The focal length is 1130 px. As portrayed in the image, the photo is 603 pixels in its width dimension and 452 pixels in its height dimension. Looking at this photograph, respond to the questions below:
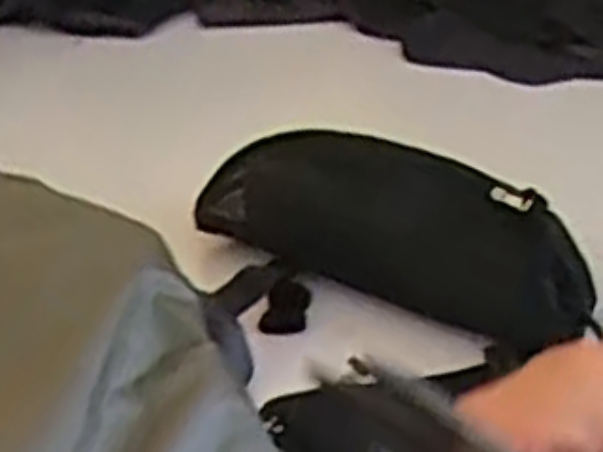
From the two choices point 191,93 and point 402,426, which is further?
point 191,93

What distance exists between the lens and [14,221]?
0.55 meters

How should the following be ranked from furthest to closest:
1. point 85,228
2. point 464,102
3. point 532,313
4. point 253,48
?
point 253,48, point 464,102, point 532,313, point 85,228

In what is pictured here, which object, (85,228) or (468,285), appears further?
(468,285)

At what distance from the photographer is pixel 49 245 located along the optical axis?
0.55m

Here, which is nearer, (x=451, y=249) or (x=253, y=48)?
(x=451, y=249)

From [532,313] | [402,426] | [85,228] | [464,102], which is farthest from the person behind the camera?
[464,102]

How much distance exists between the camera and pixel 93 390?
1.617 feet

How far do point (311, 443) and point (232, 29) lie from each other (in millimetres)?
634

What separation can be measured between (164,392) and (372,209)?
0.27 meters

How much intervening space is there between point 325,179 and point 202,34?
1.543 feet

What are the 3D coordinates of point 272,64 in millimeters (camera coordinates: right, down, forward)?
(-29, -166, 1175)

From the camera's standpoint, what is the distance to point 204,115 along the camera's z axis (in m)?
1.24

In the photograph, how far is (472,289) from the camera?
2.381 ft

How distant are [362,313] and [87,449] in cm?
28.0

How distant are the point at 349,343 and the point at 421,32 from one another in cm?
53.2

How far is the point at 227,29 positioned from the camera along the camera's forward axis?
3.816ft

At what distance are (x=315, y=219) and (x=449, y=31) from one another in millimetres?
435

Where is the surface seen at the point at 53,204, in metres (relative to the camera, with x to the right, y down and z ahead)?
(-0.119, -0.010, 0.563)

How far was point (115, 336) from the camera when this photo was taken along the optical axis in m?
0.51

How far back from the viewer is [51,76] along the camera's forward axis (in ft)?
4.05

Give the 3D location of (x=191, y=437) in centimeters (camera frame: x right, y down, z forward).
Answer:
(-4.7, 9.1, 49.0)

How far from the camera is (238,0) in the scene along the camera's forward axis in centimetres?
113.7
